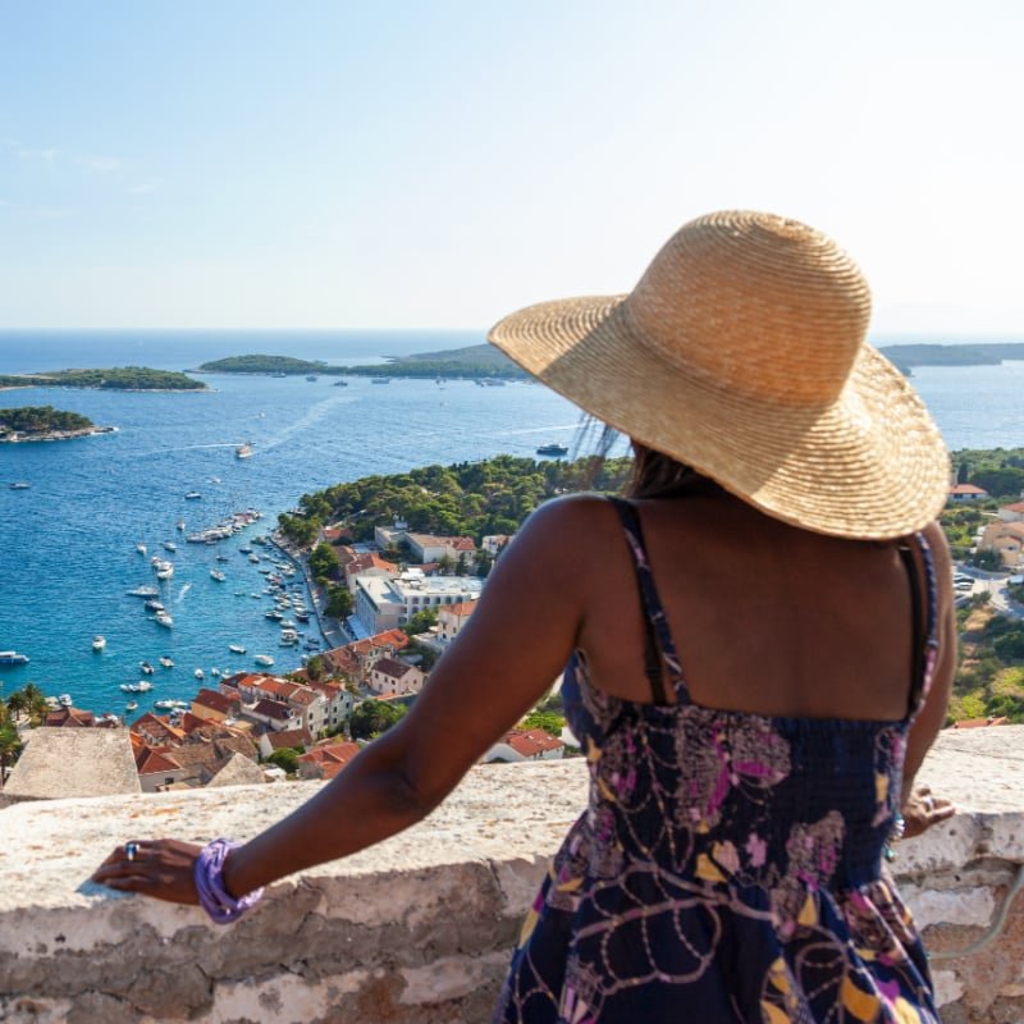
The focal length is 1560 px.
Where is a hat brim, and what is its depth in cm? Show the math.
Location: (749, 434)
Edges: (492, 330), (945, 496)
Span in the image = √((945 − 492)² + (496 − 330)²) = 482 px
True span ≈ 41.3 cm
Depth = focal length × true span ÷ span in the image = 1560 × 41.3 ÷ 482 = 133.7 cm
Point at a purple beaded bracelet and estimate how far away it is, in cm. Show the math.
Location: (215, 883)
Edges: (208, 842), (231, 922)
Span in the image = √((231 − 208)² + (922 − 842)²) = 83 px
True span ≈ 7.9 cm
Depth = focal length × true span ÷ span in the image = 1560 × 7.9 ÷ 83 = 148.5 cm
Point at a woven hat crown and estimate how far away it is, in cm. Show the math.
Location: (754, 306)
Edges: (641, 278), (864, 337)
Span in the image = √((864 − 641)² + (337 − 278)²) = 231 px
True span ≈ 19.6 cm
Depth = focal length × true span ÷ span in the image = 1560 × 19.6 ÷ 231 = 132.4 cm
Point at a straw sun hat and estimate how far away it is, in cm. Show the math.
Location: (749, 376)
Edges: (530, 307), (945, 472)
Span in the image = √((945 − 530)² + (472 − 307)²) = 447 px
True span ≈ 38.1 cm
Depth = focal length × true span ÷ span in the image = 1560 × 38.1 ÷ 447 = 133.0 cm
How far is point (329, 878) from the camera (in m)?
1.605
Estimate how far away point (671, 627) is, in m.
1.246
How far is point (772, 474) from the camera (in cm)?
128.6
